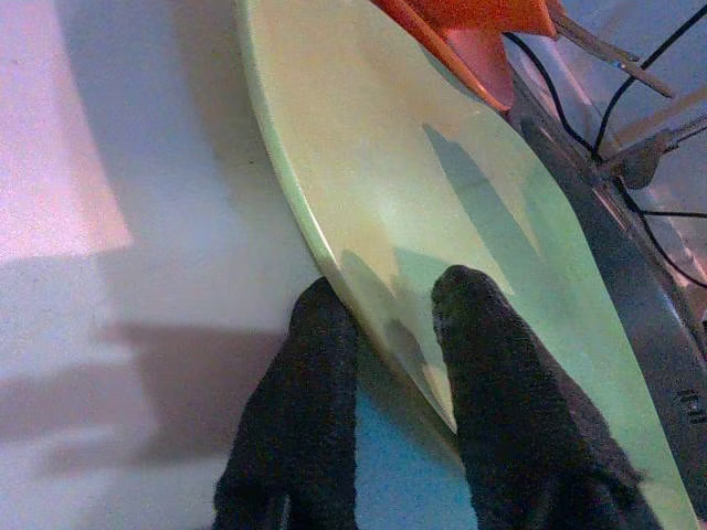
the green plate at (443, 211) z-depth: 7 inches.
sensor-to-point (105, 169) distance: 4 inches.
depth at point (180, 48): 4 inches.
